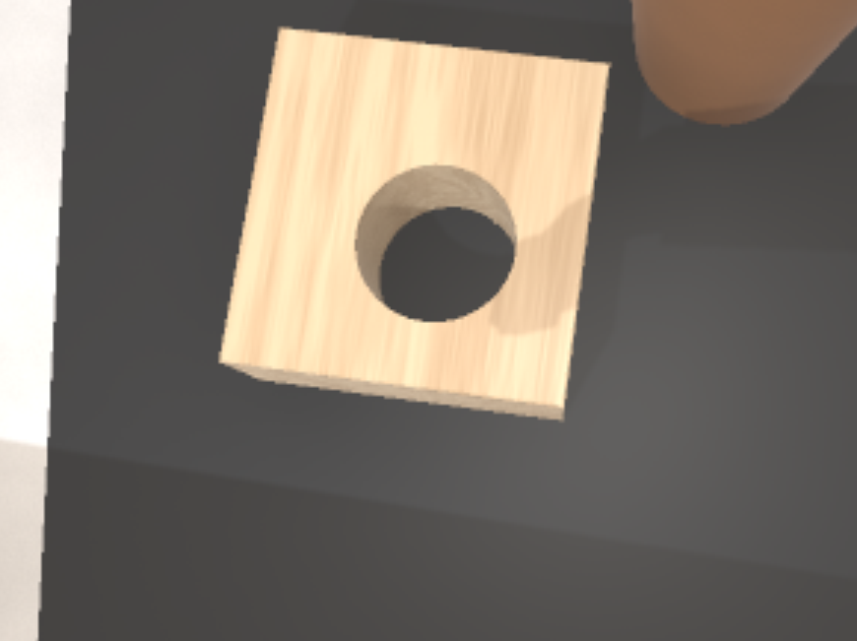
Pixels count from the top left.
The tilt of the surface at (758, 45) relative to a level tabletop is 83 deg.
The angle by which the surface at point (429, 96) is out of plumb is 90 deg.
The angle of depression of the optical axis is 77 deg.
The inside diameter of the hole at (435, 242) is 41 millimeters.
